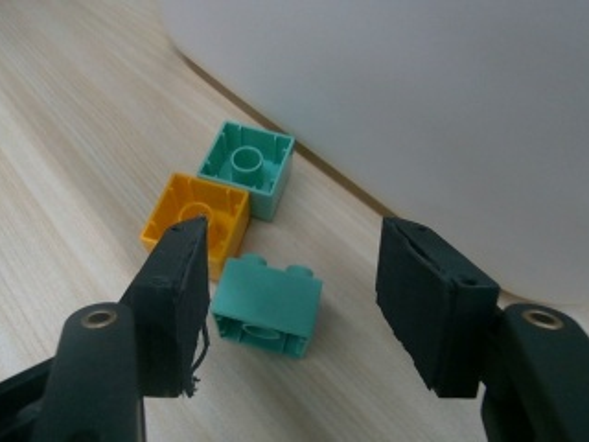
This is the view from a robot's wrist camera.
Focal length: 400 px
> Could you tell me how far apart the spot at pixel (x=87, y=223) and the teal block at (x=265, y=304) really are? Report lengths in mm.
Roughly 95 mm in a straight line.
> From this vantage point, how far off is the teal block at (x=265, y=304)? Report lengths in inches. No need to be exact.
Around 5 in.
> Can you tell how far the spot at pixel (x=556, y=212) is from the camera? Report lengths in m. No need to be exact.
About 0.11 m from the camera.
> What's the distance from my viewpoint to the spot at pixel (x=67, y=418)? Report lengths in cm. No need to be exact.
Its depth is about 5 cm.
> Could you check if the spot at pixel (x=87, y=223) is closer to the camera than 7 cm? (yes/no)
No
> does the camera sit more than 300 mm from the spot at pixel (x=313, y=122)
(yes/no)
No
